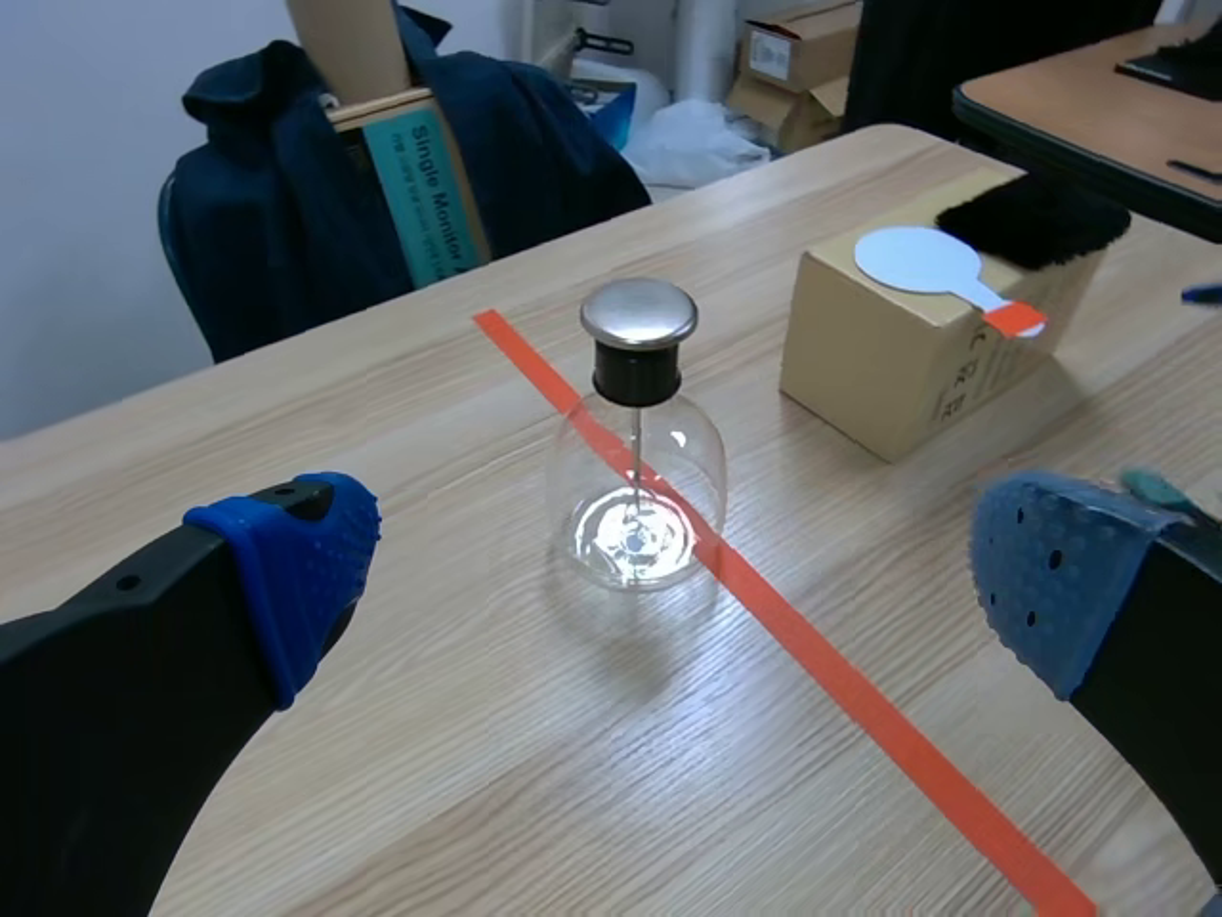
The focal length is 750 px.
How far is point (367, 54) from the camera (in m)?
0.599
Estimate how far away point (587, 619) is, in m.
0.386
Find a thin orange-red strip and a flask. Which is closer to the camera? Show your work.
Thin orange-red strip: at (982, 822), depth ≈ 31.1 cm
Flask: at (631, 535), depth ≈ 36.8 cm
Depths: 31.1 < 36.8
Answer: thin orange-red strip
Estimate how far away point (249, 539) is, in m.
0.084
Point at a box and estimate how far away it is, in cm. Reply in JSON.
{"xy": [888, 363], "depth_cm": 41.9}
